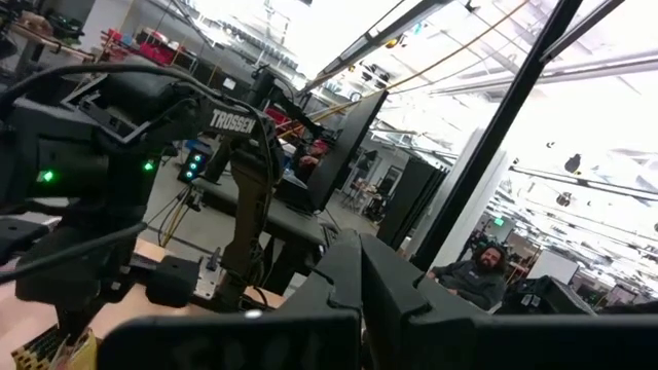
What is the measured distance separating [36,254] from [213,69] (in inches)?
198.42

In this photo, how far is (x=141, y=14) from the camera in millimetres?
4470

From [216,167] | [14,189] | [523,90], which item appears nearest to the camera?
[14,189]

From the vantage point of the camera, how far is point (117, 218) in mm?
291

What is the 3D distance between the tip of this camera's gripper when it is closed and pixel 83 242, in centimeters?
27.1

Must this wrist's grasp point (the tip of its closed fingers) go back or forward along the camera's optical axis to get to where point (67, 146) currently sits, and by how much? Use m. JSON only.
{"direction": "forward", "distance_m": 0.127}

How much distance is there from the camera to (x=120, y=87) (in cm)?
28.0

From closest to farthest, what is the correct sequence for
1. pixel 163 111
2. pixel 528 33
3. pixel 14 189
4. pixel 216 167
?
pixel 14 189 → pixel 163 111 → pixel 216 167 → pixel 528 33

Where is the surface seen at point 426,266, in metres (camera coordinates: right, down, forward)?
(0.215, 0.180, 0.762)

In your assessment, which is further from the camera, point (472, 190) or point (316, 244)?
point (316, 244)

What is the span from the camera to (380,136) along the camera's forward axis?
16.290ft

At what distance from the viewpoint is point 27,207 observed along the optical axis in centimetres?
23.2

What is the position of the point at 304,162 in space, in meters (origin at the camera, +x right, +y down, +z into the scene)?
(-0.114, -0.106, 1.404)

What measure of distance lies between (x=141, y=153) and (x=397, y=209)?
427.9 centimetres

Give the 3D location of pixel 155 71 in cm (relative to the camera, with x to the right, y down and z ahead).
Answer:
(-15.5, -10.3, 29.1)

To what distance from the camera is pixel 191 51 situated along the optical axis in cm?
466.2

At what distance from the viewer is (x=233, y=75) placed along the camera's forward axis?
4823 mm

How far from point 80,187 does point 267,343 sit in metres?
0.286

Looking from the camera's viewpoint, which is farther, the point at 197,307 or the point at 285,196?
the point at 285,196

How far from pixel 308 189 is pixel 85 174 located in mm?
1064

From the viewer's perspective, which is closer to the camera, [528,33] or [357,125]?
[357,125]

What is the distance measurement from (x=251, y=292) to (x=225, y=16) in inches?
191.37

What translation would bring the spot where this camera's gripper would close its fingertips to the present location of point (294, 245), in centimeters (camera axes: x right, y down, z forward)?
(-13.2, 16.7, 98.0)

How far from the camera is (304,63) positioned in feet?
16.294

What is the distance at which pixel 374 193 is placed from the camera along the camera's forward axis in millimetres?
4943

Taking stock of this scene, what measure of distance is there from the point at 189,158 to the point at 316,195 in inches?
139.49

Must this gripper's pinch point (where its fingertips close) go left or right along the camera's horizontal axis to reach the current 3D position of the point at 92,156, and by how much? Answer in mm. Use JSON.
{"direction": "left", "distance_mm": 197}
